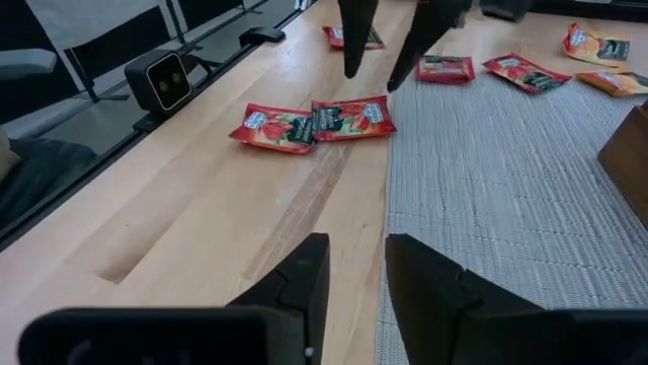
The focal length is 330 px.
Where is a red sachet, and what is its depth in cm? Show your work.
Location: (275, 128)
Edges: (243, 123), (312, 134)
Apparent span = sqrt((312 - 243)^2 + (134 - 123)^2) = 70 px
Physical span ≈ 6.4 cm
Distance = focal length * physical span / apparent span = 330 * 6.4 / 70 = 30.2 cm
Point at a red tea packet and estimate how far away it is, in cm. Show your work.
Location: (532, 77)
Edges: (490, 60), (556, 86)
Apparent span = sqrt((556 - 490)^2 + (86 - 60)^2) = 71 px
Physical span ≈ 7.5 cm
Distance = focal length * physical span / apparent span = 330 * 7.5 / 71 = 34.9 cm
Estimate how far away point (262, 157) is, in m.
0.28
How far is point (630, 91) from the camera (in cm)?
33.5
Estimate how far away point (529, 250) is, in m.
0.21
